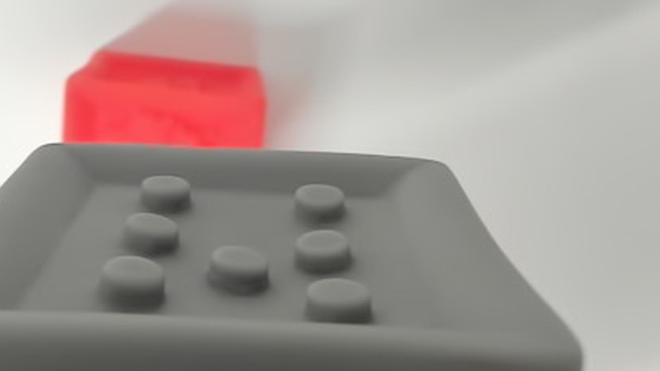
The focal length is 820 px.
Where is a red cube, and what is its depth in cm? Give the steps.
Location: (123, 99)
Edge pixels: (66, 95), (265, 103)
Size in the image = sqrt((265 - 66)^2 + (103 - 95)^2) = 199 px
True size: about 5.3 cm
Depth = focal length * true size / size in the image = 820 * 5.3 / 199 = 21.8 cm
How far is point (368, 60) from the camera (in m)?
0.268
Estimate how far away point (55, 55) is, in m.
0.268
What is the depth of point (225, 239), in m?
0.087
